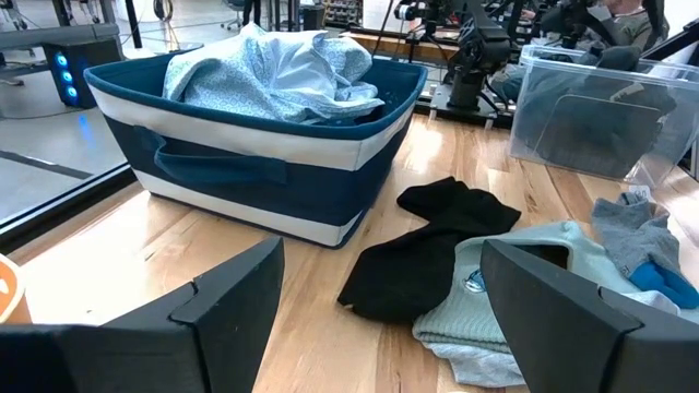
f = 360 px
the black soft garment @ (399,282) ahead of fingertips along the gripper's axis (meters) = 0.149
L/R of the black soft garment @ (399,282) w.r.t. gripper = right
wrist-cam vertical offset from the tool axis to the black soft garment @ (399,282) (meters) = 0.104 down
